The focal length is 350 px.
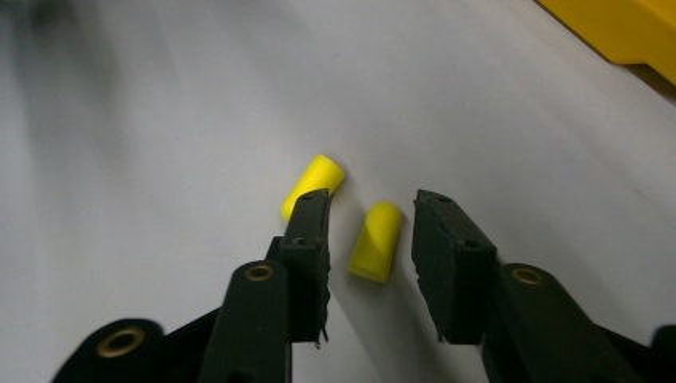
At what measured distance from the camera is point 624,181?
114 millimetres

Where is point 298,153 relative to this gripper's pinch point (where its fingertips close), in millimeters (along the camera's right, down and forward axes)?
(-24, -21, 20)

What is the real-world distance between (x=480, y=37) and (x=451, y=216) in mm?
106

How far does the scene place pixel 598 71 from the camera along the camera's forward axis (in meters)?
0.133

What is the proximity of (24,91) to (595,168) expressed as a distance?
9.71 inches

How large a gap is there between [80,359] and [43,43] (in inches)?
7.89

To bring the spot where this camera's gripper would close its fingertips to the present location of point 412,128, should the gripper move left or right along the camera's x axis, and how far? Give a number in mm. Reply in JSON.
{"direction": "right", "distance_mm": 20}

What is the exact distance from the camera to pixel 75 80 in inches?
6.50

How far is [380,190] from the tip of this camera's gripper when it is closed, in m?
0.014

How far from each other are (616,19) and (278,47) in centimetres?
13.2

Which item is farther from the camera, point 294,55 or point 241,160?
point 294,55

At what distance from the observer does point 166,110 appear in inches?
5.91

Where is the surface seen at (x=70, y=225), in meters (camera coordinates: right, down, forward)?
(-0.102, 0.013, 0.131)

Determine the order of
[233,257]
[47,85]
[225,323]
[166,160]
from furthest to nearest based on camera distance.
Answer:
[47,85] → [166,160] → [233,257] → [225,323]

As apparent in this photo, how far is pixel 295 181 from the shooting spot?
0.128 m

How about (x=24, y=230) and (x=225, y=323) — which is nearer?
(x=225, y=323)

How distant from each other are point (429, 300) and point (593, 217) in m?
0.070

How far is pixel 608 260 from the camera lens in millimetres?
104

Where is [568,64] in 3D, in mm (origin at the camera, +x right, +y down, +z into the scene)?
(91, -50, 136)

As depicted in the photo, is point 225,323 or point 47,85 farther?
point 47,85

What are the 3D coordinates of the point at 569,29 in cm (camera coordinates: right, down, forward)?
(9.7, -6.7, 14.3)

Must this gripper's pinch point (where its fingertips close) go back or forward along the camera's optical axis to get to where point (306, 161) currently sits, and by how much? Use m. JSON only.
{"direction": "forward", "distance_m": 0.019}

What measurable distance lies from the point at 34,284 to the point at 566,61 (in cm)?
21.7

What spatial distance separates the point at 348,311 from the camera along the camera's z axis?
10.7cm

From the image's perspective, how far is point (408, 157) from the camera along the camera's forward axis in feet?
0.417

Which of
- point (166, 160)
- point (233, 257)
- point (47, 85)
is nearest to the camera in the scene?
point (233, 257)

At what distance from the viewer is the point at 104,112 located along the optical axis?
154mm
